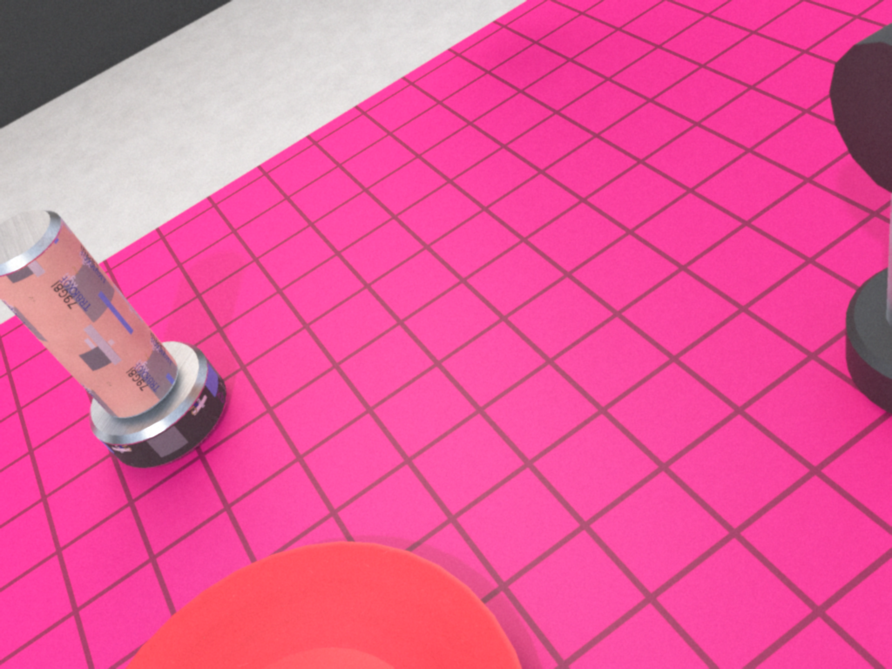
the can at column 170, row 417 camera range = 0.56 m
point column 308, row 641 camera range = 0.46 m
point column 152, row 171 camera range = 2.63 m
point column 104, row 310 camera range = 0.52 m
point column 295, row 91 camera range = 2.68 m
